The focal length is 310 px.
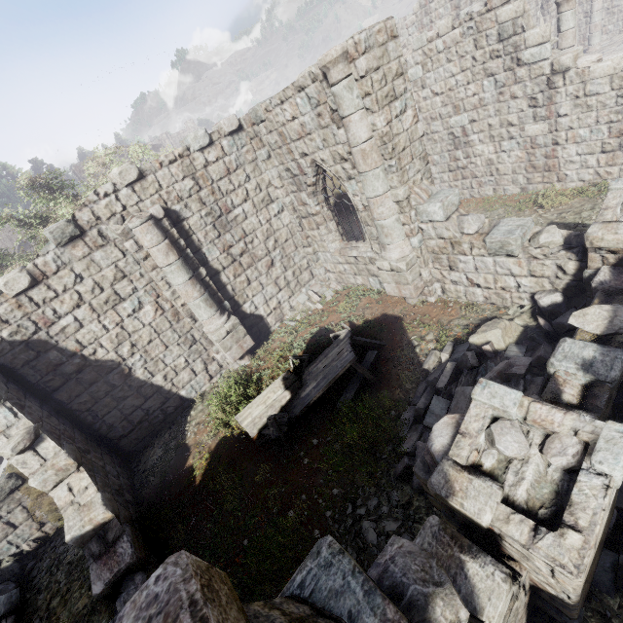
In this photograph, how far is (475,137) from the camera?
38.7 ft

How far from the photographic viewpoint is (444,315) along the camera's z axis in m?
8.41

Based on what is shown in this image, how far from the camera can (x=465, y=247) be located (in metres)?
7.45

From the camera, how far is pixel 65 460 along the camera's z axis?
676 cm

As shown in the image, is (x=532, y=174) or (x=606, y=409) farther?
(x=532, y=174)

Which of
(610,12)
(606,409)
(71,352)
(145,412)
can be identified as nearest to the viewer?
(606,409)

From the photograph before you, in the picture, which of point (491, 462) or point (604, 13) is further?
point (604, 13)

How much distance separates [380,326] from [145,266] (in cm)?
689

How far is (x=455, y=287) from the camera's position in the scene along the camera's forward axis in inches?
335

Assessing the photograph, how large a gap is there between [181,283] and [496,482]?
850 centimetres

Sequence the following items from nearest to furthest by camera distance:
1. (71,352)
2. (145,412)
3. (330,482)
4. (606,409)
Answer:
1. (606,409)
2. (330,482)
3. (71,352)
4. (145,412)

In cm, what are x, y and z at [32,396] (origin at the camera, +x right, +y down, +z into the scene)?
(-689, 210, 769)

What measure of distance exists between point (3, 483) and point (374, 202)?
11.6m

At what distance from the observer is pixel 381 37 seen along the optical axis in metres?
6.18

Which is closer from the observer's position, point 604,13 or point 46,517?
point 46,517

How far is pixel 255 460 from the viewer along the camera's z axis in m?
7.40

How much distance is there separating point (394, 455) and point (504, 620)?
2985mm

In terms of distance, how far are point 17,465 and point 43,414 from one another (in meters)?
1.23

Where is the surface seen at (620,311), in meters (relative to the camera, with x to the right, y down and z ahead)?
(4.58, -0.01, 4.62)

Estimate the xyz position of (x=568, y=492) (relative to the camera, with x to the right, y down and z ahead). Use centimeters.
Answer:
(240, 169, 292)

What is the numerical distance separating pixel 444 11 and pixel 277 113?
17.3 metres

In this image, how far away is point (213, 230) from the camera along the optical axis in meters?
9.86

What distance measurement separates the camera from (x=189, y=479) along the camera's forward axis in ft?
25.8
